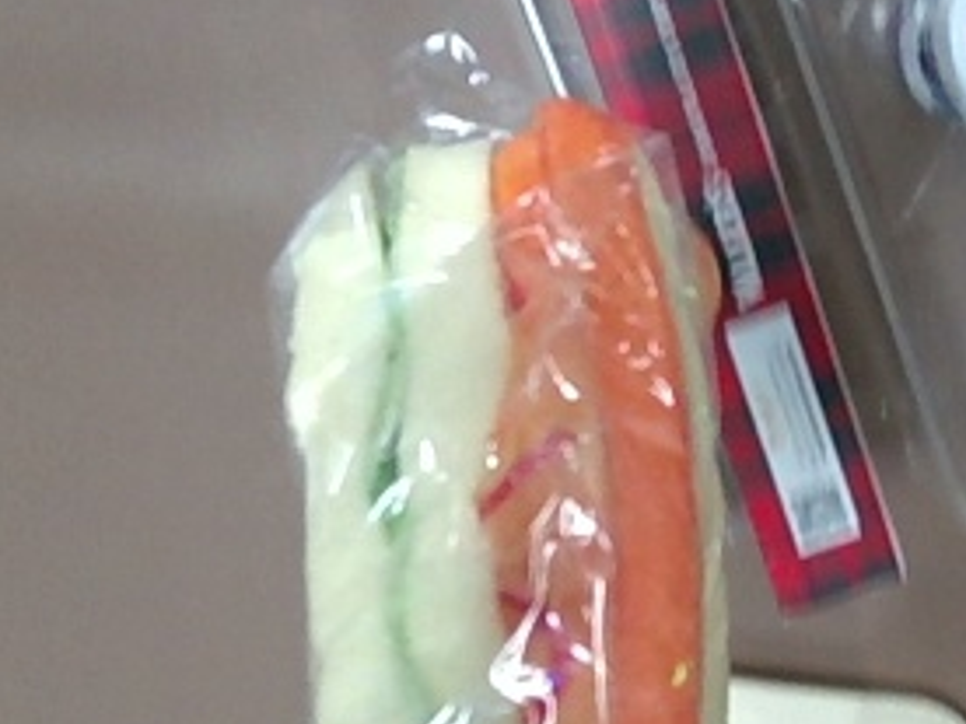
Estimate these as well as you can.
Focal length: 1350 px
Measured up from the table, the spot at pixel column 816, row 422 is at 11.1cm.
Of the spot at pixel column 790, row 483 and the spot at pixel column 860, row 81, the spot at pixel column 860, row 81 is lower.
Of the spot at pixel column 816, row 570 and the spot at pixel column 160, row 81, the spot at pixel column 816, row 570 is higher.
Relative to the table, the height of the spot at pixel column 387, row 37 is 0.0cm.
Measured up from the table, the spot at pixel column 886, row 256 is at 1.5cm.
